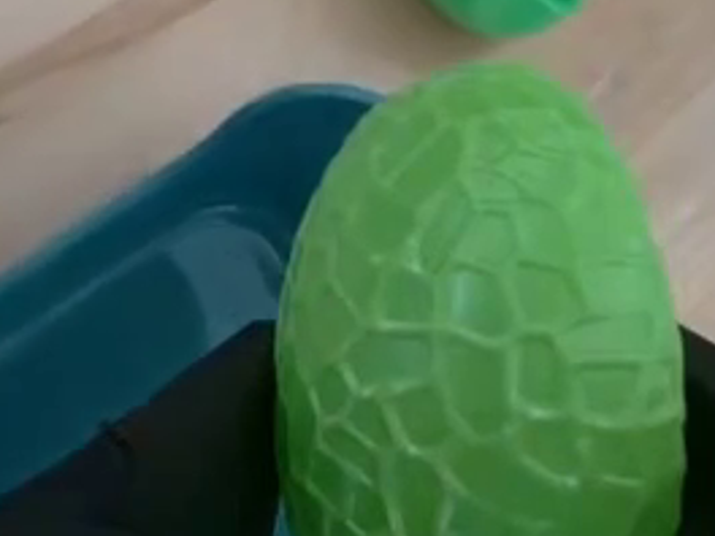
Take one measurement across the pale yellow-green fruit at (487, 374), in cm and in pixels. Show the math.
Actual size ≈ 3.7 cm
Edge pixels: (277, 374), (683, 374)
Size in pixels = 683 - 277 = 406 px
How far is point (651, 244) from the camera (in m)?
0.079
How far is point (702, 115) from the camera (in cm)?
26.1
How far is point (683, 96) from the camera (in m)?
0.258
